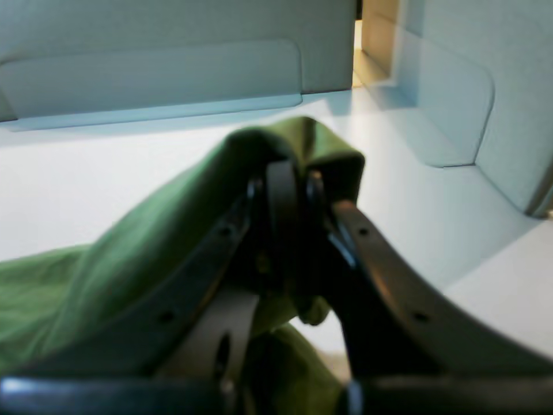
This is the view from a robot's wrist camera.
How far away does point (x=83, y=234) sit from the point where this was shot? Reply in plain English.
It's 13.0 inches away.
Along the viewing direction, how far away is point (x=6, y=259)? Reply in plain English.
About 12.2 inches from the camera.
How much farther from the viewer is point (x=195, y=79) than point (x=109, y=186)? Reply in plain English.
Estimated 7.6 inches.
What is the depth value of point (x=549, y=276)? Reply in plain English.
About 9.4 inches.
